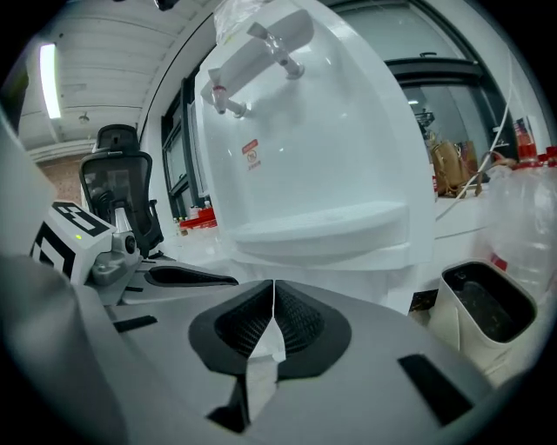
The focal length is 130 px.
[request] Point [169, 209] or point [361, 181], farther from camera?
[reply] point [169, 209]
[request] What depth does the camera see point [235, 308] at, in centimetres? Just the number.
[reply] 6.2
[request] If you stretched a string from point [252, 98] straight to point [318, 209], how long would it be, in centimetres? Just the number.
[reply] 20.1
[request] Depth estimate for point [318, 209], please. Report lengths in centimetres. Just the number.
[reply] 15.9
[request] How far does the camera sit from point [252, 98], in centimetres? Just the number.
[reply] 16.3
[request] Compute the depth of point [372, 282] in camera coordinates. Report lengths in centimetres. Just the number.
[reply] 15.4
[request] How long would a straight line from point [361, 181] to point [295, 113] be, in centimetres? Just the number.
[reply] 11.7
